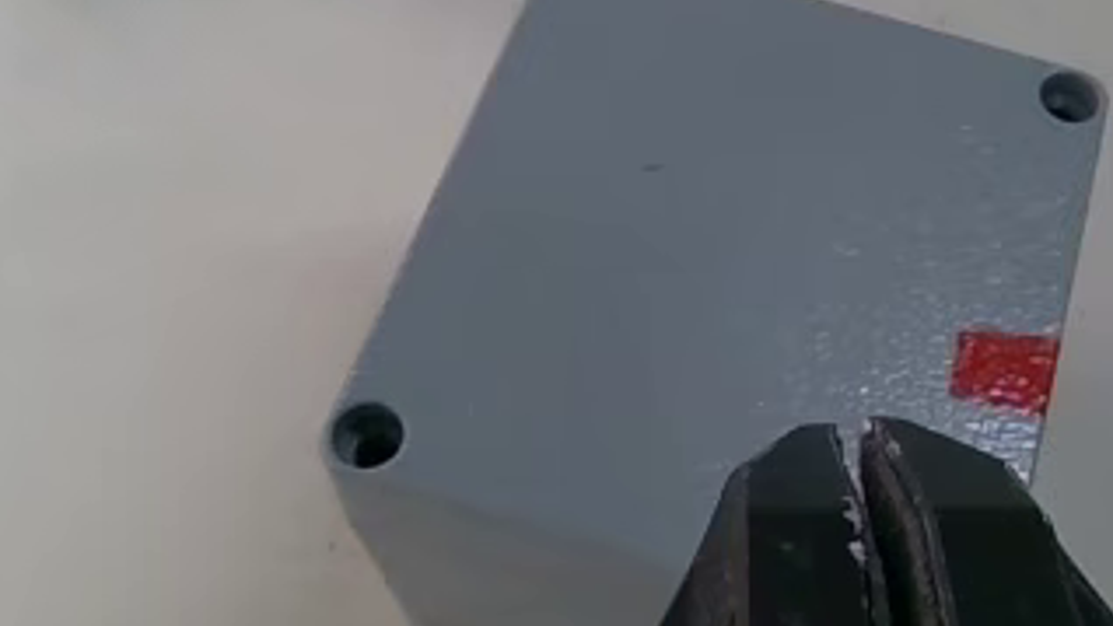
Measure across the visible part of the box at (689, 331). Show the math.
Physical size ~ 6.9 cm
Edges: (407, 254), (1042, 428)
Size in the image = sqrt((1042 - 407)**2 + (428 - 254)**2) = 658 px
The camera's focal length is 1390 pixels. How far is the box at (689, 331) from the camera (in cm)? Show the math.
Depth = focal length * physical size / size in the image = 1390 * 6.9 / 658 = 14.6 cm
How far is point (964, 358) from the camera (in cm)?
14.8
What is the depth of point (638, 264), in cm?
15.0
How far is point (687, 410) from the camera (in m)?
0.14
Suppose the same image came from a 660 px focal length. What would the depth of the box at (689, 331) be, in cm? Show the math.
Depth = focal length * physical size / size in the image = 660 * 6.9 / 658 = 6.9 cm
